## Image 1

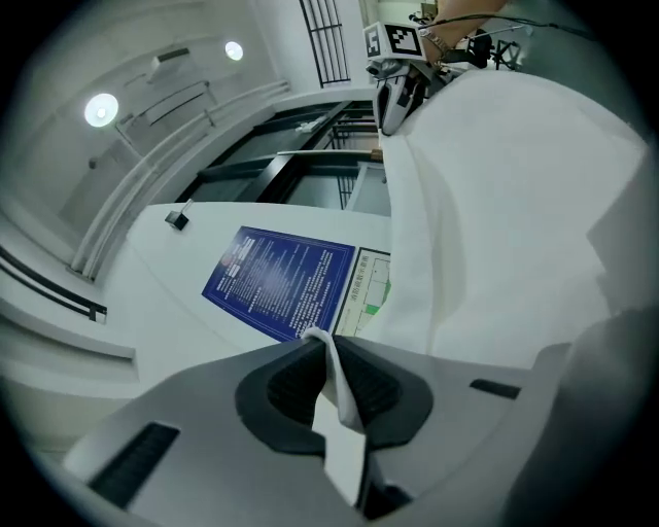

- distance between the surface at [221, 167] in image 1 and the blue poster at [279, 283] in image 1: 2289mm
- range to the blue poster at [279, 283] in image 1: 422mm
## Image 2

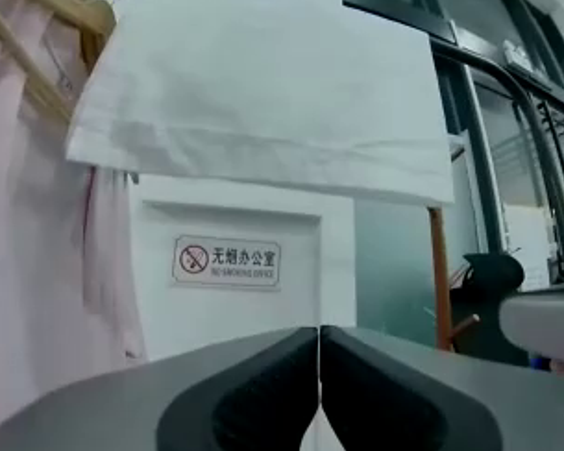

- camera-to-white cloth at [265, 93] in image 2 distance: 267mm
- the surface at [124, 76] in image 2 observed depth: 249mm
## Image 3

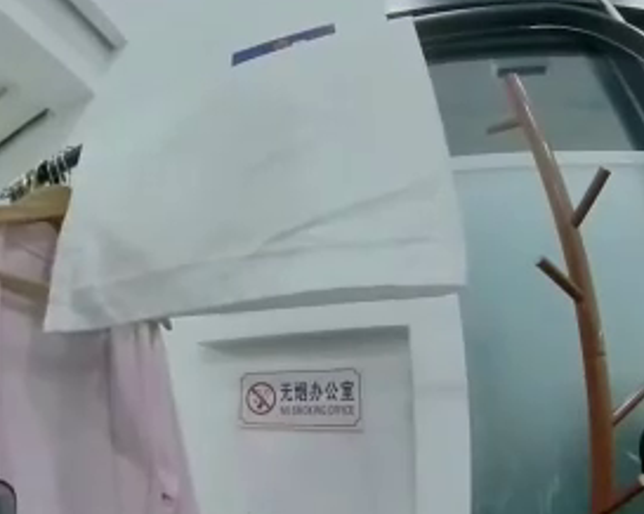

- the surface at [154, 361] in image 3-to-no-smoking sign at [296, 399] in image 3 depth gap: 145mm
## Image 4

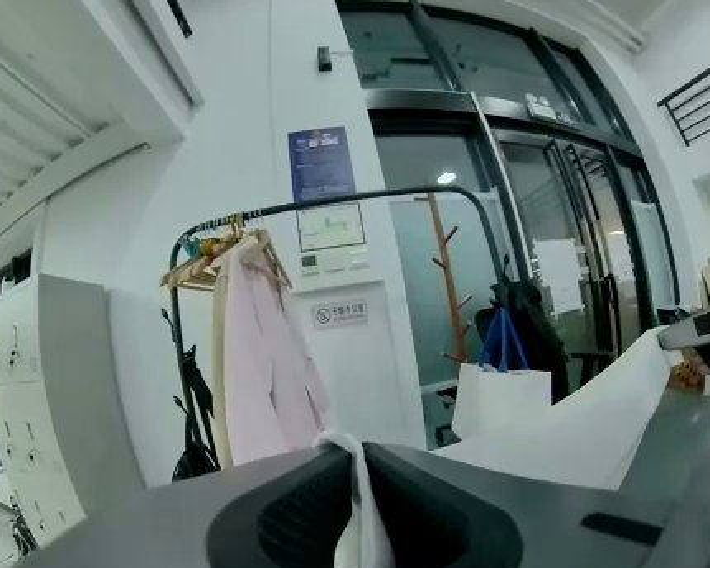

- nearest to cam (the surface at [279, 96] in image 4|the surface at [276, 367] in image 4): The surface at [276, 367] in image 4
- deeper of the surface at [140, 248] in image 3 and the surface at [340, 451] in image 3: The surface at [340, 451] in image 3
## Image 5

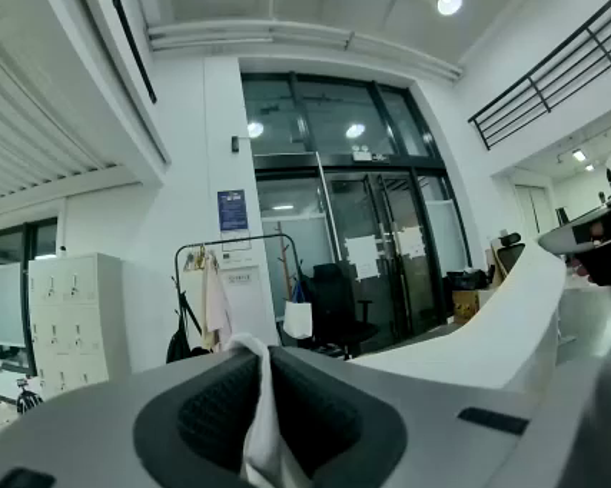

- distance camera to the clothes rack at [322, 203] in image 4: 778mm
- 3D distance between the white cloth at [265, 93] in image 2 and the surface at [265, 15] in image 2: 120mm
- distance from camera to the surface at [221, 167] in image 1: 1709mm
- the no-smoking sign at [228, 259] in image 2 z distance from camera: 663mm
